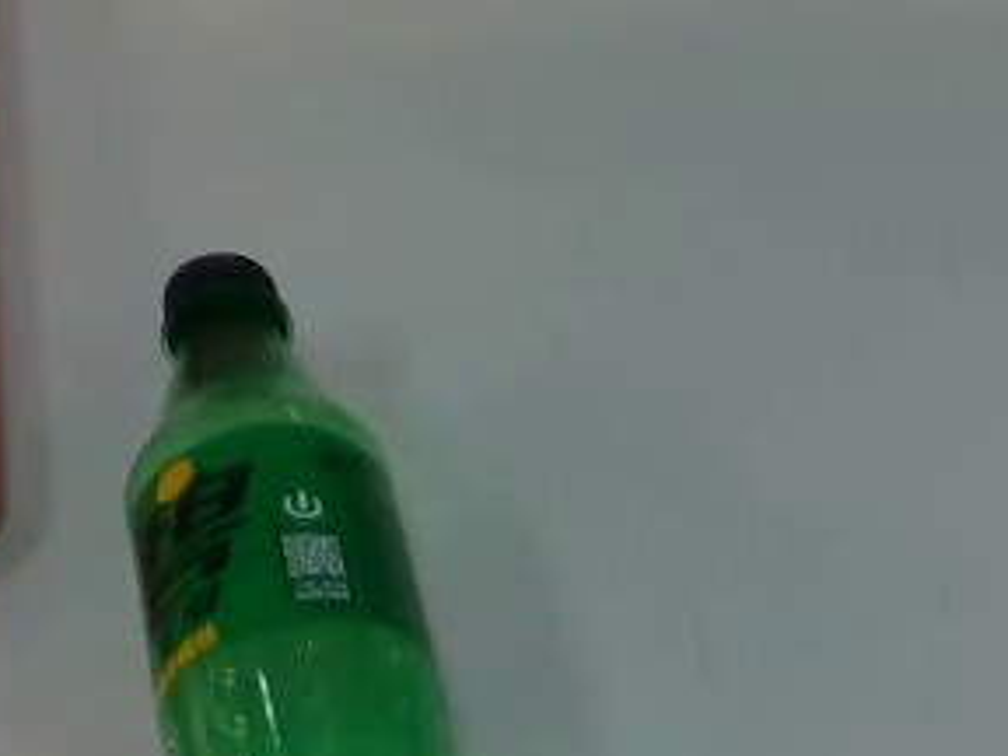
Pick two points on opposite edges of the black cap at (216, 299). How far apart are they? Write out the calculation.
True span: about 2.7 cm
Edge pixels: (167, 309), (274, 289)
Span in pixels = sqrt((274 - 167)^2 + (309 - 289)^2) = 109 px
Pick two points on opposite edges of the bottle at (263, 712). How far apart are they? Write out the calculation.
True span: about 5.7 cm
Edge pixels: (162, 727), (439, 688)
Span in pixels = sqrt((439 - 162)^2 + (727 - 688)^2) = 280 px
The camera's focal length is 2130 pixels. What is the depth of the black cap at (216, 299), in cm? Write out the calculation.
Distance from the camera = focal length * true span / span in pixels = 2130 * 2.7 / 109 = 52.8 cm
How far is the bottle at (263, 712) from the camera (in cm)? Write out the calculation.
Distance from the camera = focal length * true span / span in pixels = 2130 * 5.7 / 280 = 43.4 cm
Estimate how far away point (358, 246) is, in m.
0.606
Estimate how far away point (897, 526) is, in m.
0.534
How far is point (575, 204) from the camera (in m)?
0.615
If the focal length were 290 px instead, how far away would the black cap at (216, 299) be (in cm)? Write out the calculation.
Distance from the camera = focal length * true span / span in pixels = 290 * 2.7 / 109 = 7.2 cm
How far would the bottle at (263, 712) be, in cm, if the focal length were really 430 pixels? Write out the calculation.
Distance from the camera = focal length * true span / span in pixels = 430 * 5.7 / 280 = 8.8 cm
